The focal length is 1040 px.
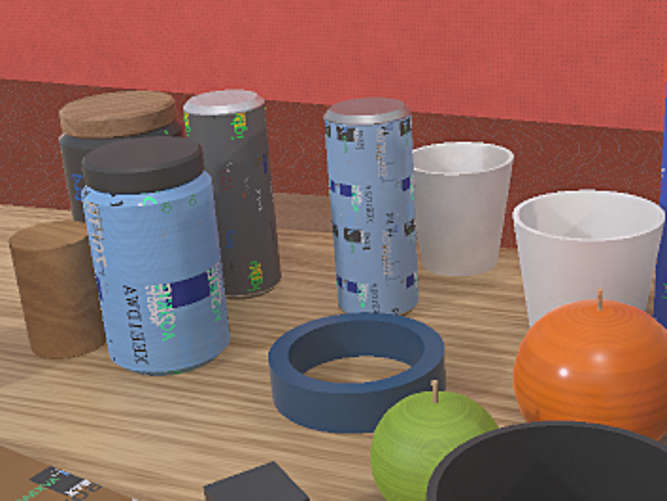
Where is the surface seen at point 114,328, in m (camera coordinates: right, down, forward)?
(-0.128, 0.045, 0.604)

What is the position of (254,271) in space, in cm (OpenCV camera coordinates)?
(-5.3, 1.4, 69.8)

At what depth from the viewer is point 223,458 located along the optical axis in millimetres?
523

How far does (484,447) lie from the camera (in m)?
0.327

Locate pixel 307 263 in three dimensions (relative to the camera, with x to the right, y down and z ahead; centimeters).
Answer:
(-1.9, 1.0, 76.0)

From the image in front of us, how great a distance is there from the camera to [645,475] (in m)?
0.321

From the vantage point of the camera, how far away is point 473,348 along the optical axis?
0.615 m

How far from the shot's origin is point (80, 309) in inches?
25.00

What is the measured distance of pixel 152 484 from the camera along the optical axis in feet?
1.658

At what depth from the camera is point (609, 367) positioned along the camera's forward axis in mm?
458

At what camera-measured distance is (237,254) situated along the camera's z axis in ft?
2.267

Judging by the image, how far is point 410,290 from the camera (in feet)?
2.157
